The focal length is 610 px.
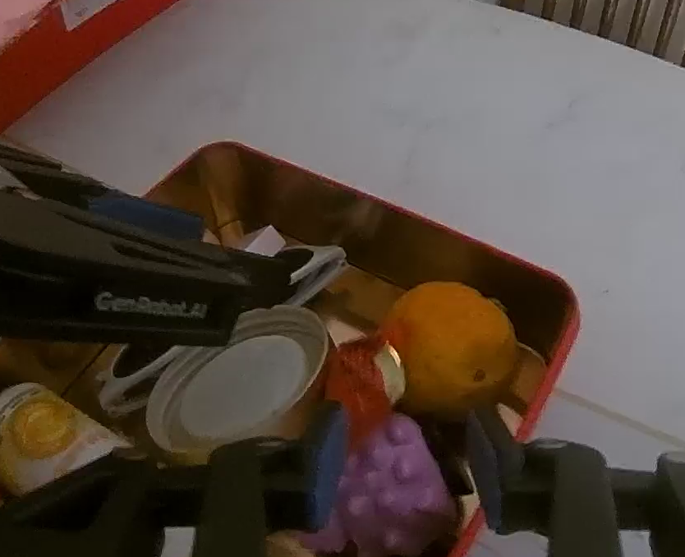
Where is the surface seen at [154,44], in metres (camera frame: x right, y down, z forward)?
(-0.163, -0.195, 0.475)

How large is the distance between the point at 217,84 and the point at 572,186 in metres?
0.258

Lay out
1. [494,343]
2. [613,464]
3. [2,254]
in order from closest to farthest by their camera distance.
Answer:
[2,254]
[494,343]
[613,464]

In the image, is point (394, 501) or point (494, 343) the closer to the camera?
point (394, 501)

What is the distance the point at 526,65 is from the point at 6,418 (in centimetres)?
39.3

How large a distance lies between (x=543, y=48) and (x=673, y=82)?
0.104 m

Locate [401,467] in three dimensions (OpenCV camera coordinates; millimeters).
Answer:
(18, 60, 187)

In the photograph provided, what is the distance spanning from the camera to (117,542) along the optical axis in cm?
6.6

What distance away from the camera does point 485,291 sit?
241 mm

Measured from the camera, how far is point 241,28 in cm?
47.7

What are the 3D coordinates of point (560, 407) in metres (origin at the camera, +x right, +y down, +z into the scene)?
(0.094, 0.057, 0.251)

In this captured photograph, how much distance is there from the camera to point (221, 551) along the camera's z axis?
0.066 m

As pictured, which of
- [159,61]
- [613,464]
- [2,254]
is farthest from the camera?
[159,61]

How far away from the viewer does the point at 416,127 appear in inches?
14.75

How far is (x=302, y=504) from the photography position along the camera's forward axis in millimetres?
91

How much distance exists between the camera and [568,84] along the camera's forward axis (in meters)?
0.396

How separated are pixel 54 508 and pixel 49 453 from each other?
0.139 metres

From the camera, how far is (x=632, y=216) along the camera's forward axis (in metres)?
0.316

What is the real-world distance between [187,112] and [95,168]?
75 millimetres

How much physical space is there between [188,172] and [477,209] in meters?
0.155

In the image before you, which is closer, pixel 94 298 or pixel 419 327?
pixel 94 298

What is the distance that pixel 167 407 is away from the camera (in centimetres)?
21.7

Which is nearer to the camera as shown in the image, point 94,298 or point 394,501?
point 94,298
